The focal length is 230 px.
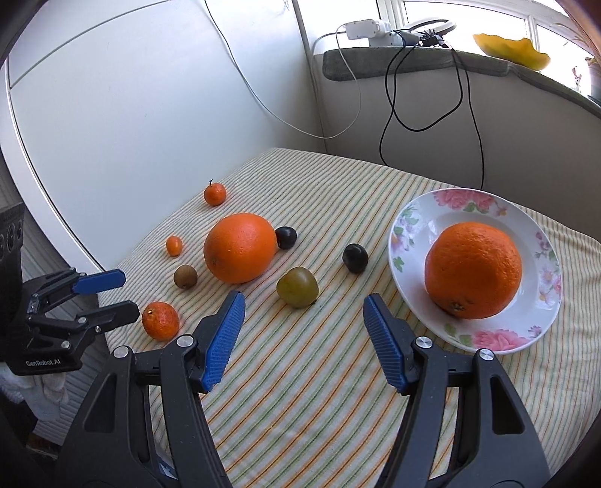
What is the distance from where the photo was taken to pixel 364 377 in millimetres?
133

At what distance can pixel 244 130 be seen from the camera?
1.390 ft

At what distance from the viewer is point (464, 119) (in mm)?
323

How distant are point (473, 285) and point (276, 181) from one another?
310 mm

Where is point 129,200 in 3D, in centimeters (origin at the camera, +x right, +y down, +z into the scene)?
(-28.3, -6.0, 30.0)

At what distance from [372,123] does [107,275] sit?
0.553 metres

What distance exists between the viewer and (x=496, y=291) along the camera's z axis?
0.320 ft

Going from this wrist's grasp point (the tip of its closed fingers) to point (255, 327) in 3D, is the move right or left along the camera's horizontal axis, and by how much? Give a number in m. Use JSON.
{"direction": "left", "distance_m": 0.040}

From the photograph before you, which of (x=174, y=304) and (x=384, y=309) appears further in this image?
(x=174, y=304)

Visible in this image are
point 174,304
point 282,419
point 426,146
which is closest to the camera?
point 282,419

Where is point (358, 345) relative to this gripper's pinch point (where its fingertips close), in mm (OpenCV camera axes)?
(40, 42, 23)

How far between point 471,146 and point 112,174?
64.9 cm

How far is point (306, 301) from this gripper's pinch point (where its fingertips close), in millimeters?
51

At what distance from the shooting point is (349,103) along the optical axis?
0.474 m

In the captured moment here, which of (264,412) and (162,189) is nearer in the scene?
(264,412)

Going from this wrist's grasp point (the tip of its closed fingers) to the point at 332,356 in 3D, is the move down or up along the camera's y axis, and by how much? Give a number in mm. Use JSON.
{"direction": "down", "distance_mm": 49}

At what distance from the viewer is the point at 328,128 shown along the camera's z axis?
56.9 cm

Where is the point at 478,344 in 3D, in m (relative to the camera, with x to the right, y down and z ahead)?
(0.111, 0.068, 0.102)

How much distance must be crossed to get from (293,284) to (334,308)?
0.040 metres

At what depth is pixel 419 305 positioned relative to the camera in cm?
13.6

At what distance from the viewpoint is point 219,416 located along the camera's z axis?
0.408 ft

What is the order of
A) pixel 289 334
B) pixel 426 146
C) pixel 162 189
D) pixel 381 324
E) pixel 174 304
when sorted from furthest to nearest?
pixel 426 146
pixel 162 189
pixel 174 304
pixel 289 334
pixel 381 324

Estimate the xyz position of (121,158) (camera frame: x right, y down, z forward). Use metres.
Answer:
(-0.283, -0.122, 0.264)

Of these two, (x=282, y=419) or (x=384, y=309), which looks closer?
(x=384, y=309)

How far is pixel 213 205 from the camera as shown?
34.6cm

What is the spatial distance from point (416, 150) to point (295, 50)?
37.1cm

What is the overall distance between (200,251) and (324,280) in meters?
0.164
